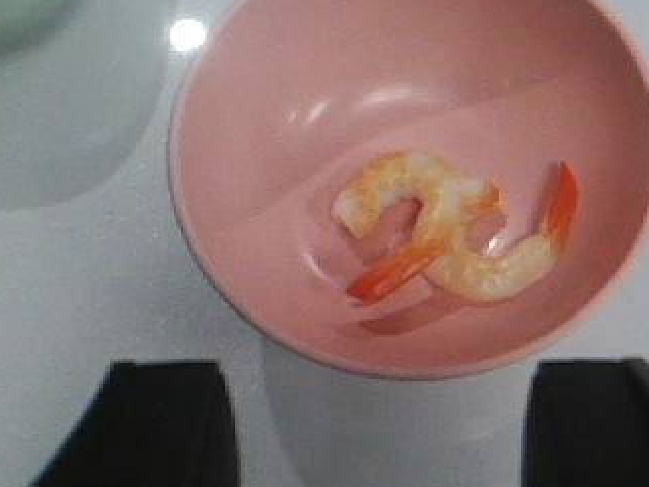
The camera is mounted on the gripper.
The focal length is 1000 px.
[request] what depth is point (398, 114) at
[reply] ~0.322 metres.
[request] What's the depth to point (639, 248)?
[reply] ~0.253 metres.
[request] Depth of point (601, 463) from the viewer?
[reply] ~0.096 metres.
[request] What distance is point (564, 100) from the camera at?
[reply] ~0.298 metres.
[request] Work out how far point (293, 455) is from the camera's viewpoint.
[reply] ~0.301 metres.
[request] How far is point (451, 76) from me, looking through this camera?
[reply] ~0.318 metres.
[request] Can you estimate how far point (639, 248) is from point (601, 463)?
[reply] ~0.167 metres.
